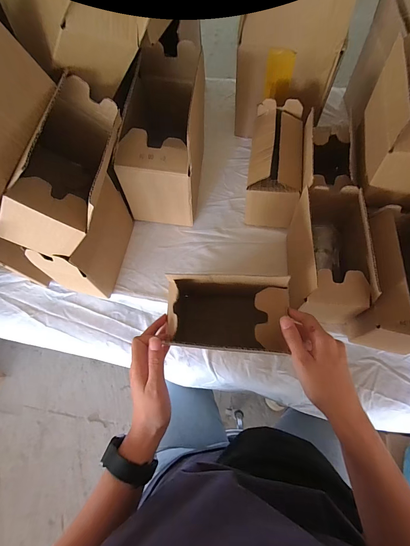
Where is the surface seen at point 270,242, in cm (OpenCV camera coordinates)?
(13.4, -6.2, 56.7)

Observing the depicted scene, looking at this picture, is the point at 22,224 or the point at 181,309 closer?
the point at 22,224

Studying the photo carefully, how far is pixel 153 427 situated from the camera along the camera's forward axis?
0.319 metres

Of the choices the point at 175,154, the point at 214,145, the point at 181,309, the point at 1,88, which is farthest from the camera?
the point at 214,145

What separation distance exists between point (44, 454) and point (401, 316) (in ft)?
3.963

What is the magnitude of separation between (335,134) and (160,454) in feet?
2.233

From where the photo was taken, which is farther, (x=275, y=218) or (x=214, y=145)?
(x=214, y=145)

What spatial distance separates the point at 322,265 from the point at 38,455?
1.165 meters

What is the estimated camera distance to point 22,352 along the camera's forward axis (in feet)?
3.743

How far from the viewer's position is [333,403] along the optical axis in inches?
11.64

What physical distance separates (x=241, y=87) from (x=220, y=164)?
0.522 ft

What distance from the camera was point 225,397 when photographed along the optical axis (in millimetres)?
1042

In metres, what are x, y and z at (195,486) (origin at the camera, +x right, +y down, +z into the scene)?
(-0.011, 0.235, 0.305)

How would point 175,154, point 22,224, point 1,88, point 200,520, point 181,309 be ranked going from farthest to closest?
point 181,309
point 175,154
point 22,224
point 1,88
point 200,520

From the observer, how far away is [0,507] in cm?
93.6

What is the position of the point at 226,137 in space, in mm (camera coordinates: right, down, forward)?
(54, -339, 694)

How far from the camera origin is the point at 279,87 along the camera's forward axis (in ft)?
1.835

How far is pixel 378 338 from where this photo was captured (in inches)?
25.25

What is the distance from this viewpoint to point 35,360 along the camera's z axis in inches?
44.21

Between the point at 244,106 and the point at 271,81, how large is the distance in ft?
0.246

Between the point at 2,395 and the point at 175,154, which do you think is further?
the point at 2,395

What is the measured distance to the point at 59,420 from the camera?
1.033 meters

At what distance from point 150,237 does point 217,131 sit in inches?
13.19
